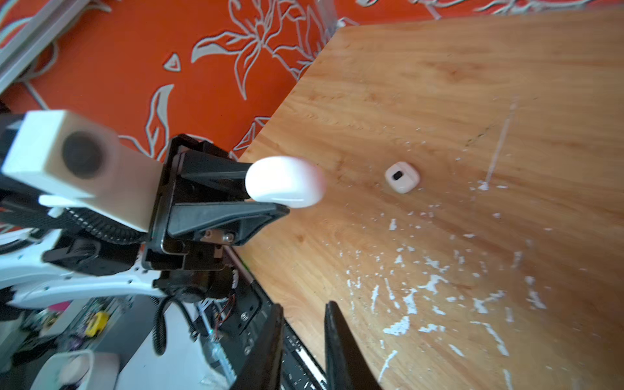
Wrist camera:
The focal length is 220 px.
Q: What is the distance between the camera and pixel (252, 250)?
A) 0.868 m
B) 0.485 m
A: B
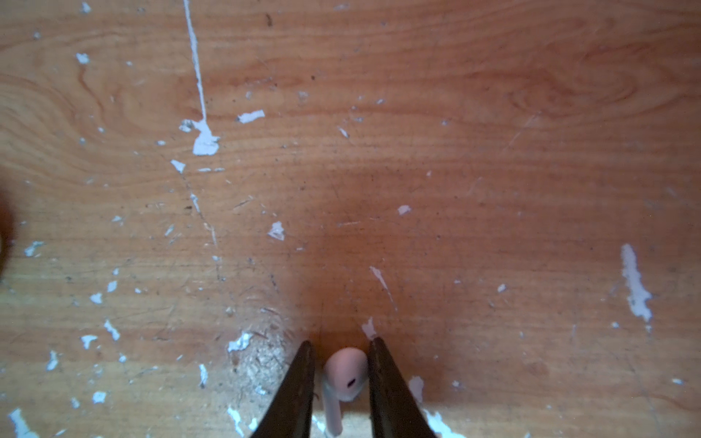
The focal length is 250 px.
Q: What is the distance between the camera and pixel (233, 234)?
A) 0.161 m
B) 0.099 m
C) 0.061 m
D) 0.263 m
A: B
